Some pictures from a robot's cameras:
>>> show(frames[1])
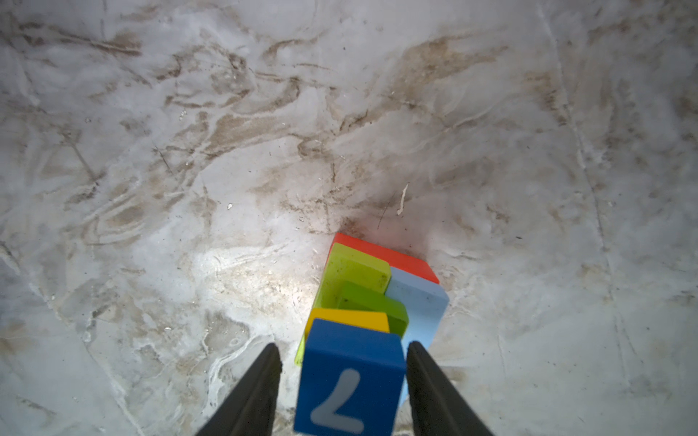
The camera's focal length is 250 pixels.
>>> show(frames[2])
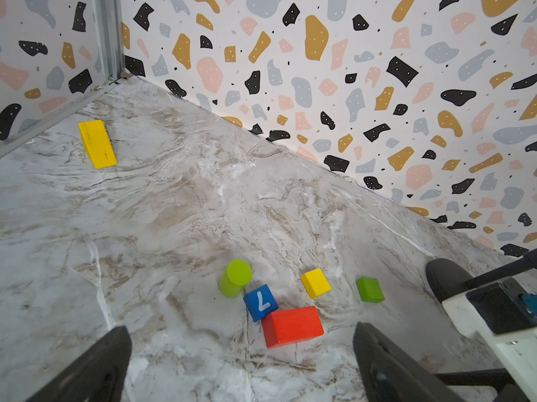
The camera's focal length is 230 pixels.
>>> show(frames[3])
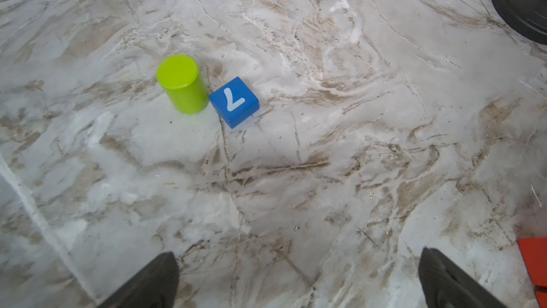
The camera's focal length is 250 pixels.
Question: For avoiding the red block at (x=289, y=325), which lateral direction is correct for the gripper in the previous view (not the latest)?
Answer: left

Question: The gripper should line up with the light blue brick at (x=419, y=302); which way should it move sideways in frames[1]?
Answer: right

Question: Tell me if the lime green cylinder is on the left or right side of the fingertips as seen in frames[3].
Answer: left

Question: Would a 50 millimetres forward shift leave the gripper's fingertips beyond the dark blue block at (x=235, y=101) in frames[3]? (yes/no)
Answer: no

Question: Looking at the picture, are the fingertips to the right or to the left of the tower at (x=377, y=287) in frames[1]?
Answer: left

